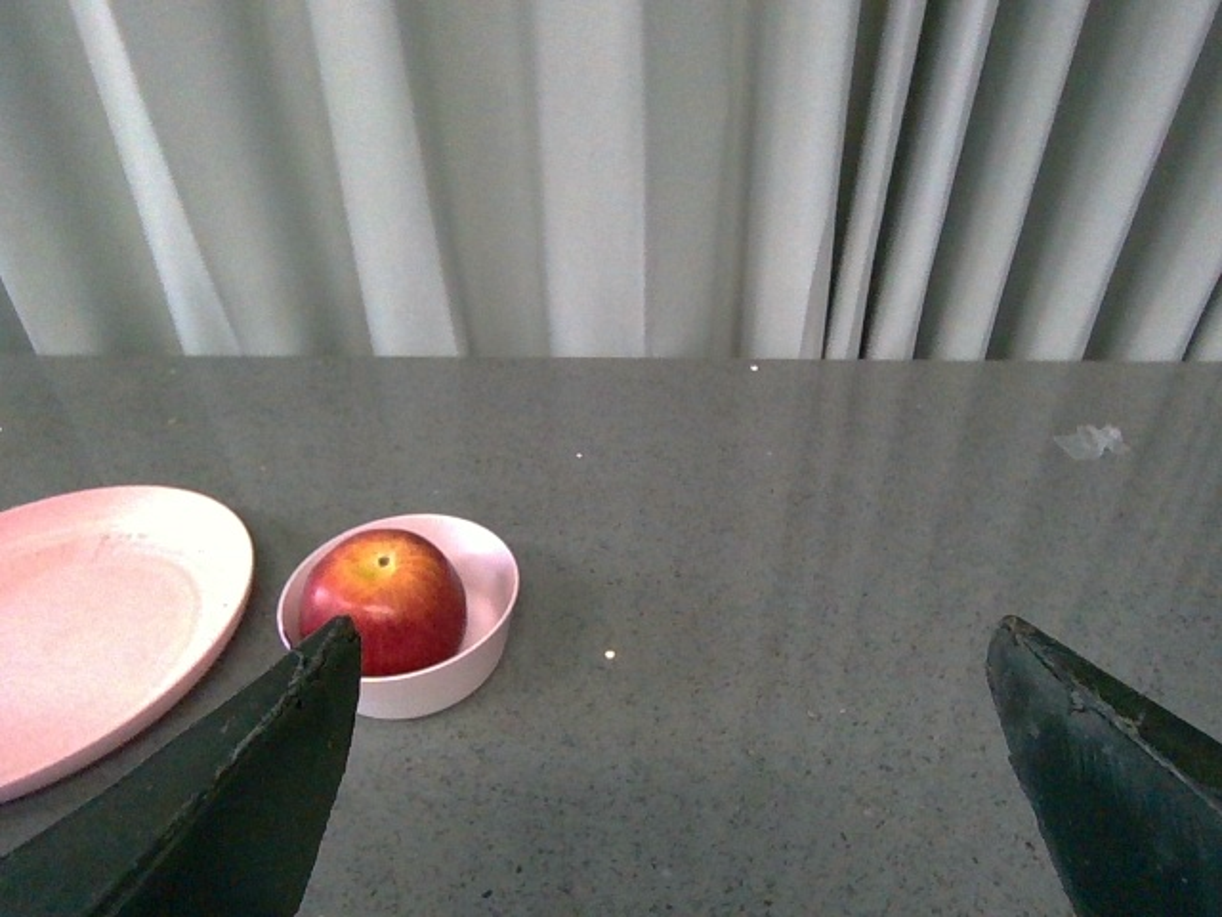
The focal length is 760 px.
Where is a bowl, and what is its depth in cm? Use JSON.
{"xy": [482, 558], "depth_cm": 42.0}
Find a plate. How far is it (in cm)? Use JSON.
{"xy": [125, 581], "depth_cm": 45.2}
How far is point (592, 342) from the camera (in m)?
0.71
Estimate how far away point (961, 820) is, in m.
0.33
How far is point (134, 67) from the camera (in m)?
0.58
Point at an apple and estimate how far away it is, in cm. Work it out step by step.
Pixel: (384, 577)
Edge pixels: (300, 602), (464, 602)
Span in pixels = 464 - 300 = 164 px
Real span ~ 7.7 cm
Distance = focal length * real span / span in pixels = 760 * 7.7 / 164 = 35.7 cm
